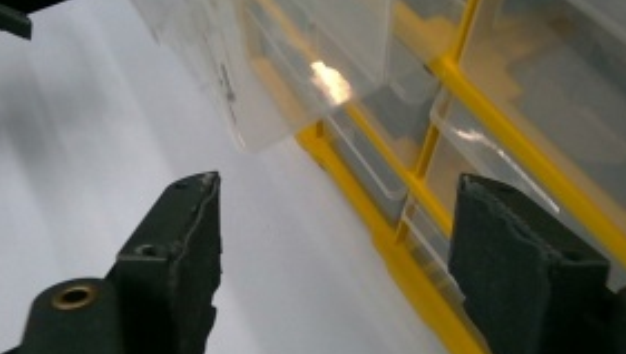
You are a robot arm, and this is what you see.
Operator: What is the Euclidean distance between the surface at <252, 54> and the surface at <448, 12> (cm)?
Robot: 8.6 cm.
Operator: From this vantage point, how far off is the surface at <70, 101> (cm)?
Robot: 49.7 cm.
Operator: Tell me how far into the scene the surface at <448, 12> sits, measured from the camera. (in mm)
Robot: 191 mm.
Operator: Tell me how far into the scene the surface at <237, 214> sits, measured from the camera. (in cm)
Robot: 42.1 cm.
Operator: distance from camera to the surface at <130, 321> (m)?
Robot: 0.071 m.
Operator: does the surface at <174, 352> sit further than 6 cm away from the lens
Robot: Yes.
